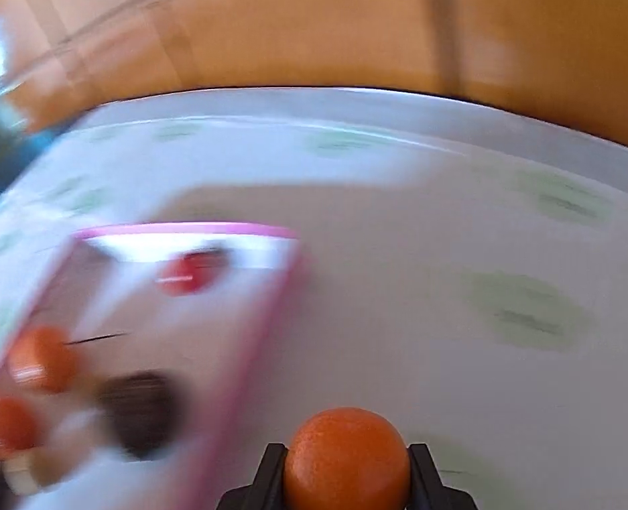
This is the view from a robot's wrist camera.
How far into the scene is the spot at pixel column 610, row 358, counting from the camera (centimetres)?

It's about 15.0 centimetres away.

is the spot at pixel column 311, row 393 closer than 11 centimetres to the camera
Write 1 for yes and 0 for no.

0

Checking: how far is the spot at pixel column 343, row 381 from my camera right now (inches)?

7.1 inches.

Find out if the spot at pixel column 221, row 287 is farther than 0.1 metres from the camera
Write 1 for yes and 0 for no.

1

